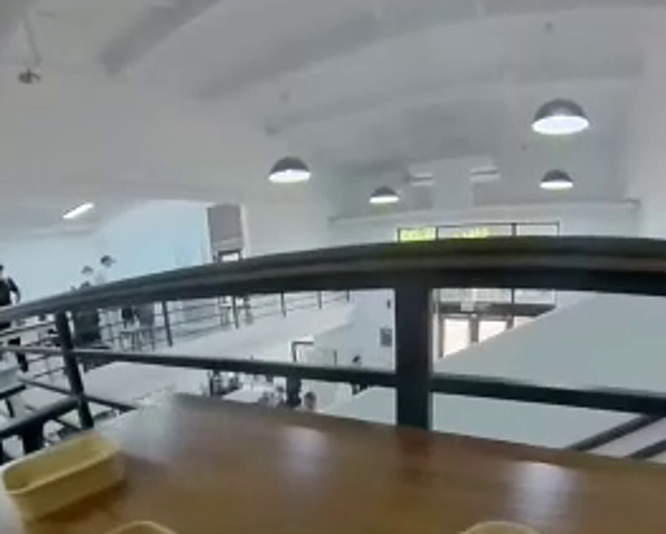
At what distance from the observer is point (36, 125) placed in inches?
142.92

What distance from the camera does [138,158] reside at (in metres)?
4.46

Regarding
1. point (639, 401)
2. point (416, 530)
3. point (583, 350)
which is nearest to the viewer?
point (416, 530)

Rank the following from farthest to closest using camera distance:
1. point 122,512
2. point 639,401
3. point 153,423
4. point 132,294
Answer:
point 132,294, point 153,423, point 639,401, point 122,512

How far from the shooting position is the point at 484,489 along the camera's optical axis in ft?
1.20

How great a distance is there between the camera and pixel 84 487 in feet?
1.31

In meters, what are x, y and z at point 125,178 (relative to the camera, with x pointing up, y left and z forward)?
(1.136, 2.372, 4.376)

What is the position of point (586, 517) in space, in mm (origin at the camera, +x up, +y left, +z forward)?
(-237, -267, 290)

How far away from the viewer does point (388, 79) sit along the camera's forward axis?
4.62 metres

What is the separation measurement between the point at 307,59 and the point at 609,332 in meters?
4.06

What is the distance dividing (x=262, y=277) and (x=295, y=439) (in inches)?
13.00

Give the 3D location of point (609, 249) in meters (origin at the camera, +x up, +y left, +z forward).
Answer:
(0.046, -0.366, 0.467)

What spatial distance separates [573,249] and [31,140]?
16.038 feet

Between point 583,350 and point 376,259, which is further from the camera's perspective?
point 583,350

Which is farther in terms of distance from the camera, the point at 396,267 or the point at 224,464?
the point at 396,267

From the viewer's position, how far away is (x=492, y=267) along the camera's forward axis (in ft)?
1.78

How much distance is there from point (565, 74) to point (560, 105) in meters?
1.27

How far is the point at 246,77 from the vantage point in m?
4.55

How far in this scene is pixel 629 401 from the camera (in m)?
0.47

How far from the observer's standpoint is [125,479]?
1.445 ft

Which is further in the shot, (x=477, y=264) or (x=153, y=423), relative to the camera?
(x=153, y=423)

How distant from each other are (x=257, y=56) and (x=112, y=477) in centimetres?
463.8

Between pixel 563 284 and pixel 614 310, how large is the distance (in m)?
1.46
